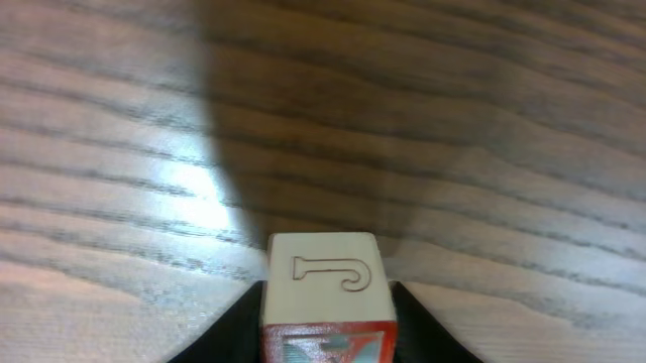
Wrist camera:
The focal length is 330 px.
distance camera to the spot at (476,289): 4.5 inches.
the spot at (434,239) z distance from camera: 4.0 inches.
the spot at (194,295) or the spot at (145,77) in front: The spot at (145,77).
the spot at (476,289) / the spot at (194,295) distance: 3.8 inches.
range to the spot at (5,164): 3.1 inches.
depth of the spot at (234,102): 3.0 inches.
